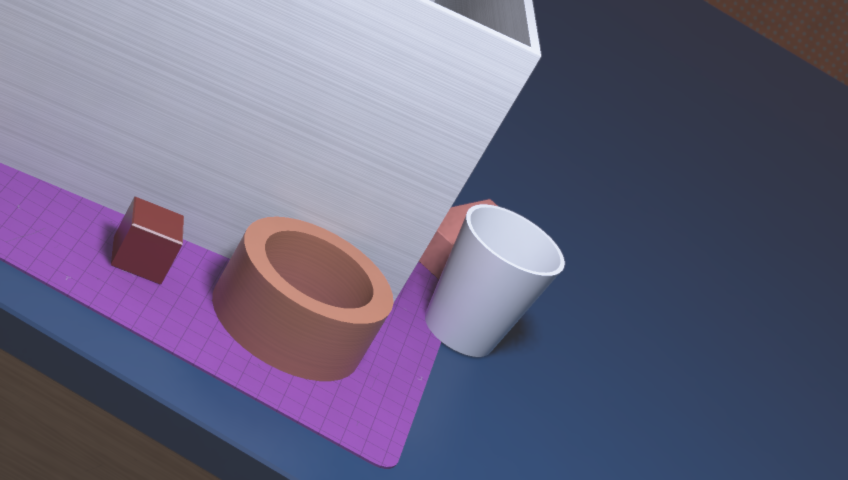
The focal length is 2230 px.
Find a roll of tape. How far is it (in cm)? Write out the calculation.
Pixel: (293, 316)
Opposite edges: (231, 257), (371, 341)
Size in the image = sqrt((371 - 231)^2 + (341 - 257)^2) = 163 px
Actual size: about 10.2 cm
Distance = focal length * actual size / size in the image = 2230 * 10.2 / 163 = 139.5 cm
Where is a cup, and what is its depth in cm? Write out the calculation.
Pixel: (489, 282)
Opposite edges: (459, 351), (525, 219)
Size in the image = sqrt((525 - 459)^2 + (351 - 219)^2) = 148 px
Actual size: about 10.2 cm
Distance = focal length * actual size / size in the image = 2230 * 10.2 / 148 = 153.7 cm
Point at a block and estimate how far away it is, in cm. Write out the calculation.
Pixel: (147, 240)
Opposite edges: (134, 274), (161, 207)
Size in the image = sqrt((161 - 134)^2 + (274 - 207)^2) = 72 px
Actual size: about 4.5 cm
Distance = focal length * actual size / size in the image = 2230 * 4.5 / 72 = 139.4 cm
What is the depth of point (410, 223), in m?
1.450
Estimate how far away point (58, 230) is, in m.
1.388
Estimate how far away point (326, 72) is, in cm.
139.3
